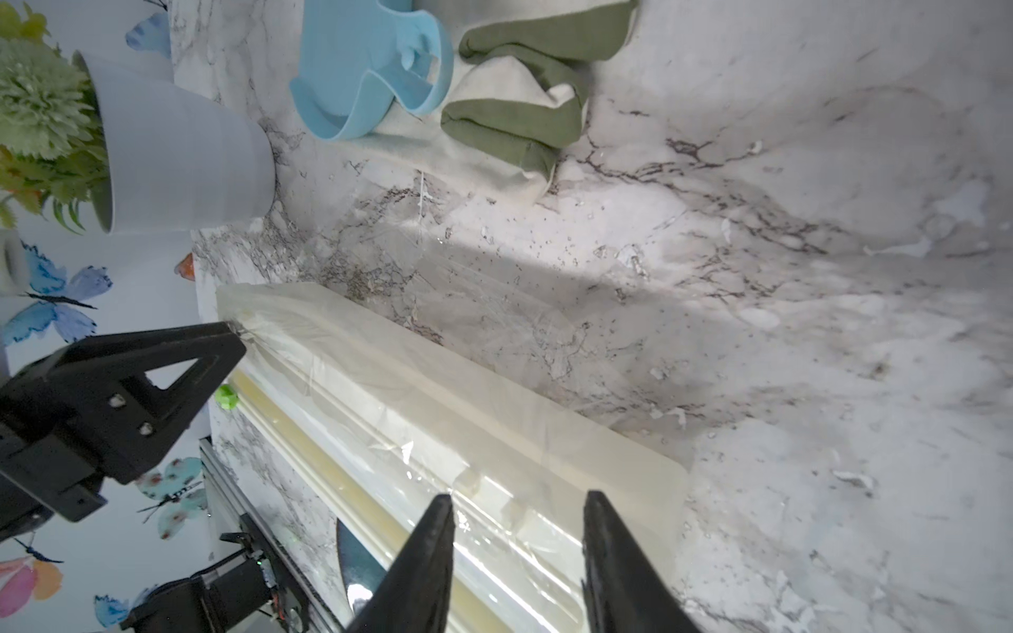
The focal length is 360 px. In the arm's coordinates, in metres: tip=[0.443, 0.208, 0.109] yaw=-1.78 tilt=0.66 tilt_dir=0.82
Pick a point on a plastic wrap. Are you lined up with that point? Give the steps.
Plastic wrap: pixel (423, 425)
Going straight down, the gripper lands at: (624, 397)
Error right in the picture ≈ -0.066 m
Error up in the picture ≈ -0.004 m
Picture right, in the arm's axes = (cos(yaw), sin(yaw)) = (cos(-1.78), sin(-1.78)) = (-0.208, -0.978)
Picture up, in the arm's axes = (-sin(yaw), cos(yaw)) = (0.978, -0.208)
Move = error right × picture right + error up × picture up = -0.066 × (-0.208, -0.978) + (-0.004) × (0.978, -0.208) = (0.010, 0.065) m
New position = tip + move = (0.443, 0.208) + (0.010, 0.065) = (0.453, 0.273) m
Distance to move = √(0.010² + 0.065²) = 0.066 m
Lined up (within 0.02 m)? 0.066 ≥ 0.02, so no
